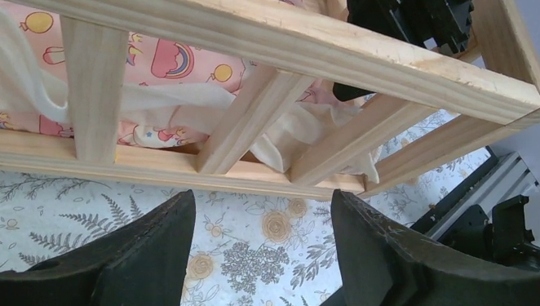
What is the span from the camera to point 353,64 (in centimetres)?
16.6

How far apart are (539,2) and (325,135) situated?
1.923 ft

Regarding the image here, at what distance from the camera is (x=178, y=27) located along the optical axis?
0.461ft

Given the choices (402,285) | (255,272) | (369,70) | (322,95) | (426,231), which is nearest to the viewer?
(402,285)

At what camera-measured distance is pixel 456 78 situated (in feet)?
0.599

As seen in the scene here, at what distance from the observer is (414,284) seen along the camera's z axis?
67 mm

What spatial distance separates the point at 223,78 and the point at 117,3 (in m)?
0.156

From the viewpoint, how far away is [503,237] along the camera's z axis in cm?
44.2

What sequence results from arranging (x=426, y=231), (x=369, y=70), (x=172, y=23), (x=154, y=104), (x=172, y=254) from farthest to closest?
1. (x=426, y=231)
2. (x=154, y=104)
3. (x=369, y=70)
4. (x=172, y=23)
5. (x=172, y=254)

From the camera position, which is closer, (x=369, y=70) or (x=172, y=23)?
(x=172, y=23)

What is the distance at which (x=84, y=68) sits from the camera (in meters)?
0.160

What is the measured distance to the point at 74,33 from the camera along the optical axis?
5.53 inches

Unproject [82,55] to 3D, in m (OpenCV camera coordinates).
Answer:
(-0.082, -0.042, 0.152)

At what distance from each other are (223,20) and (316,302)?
375 millimetres

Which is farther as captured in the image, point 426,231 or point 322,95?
point 426,231

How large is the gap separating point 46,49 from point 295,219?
32.7 centimetres

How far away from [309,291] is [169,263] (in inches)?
13.89

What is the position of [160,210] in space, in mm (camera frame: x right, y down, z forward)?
(-36, 19, 115)

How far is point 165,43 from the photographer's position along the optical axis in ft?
0.866

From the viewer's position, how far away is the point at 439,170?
1.984 ft

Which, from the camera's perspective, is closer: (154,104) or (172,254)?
(172,254)

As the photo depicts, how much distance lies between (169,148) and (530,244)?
1.382 ft

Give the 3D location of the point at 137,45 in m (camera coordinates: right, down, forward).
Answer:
(-0.098, -0.079, 0.258)
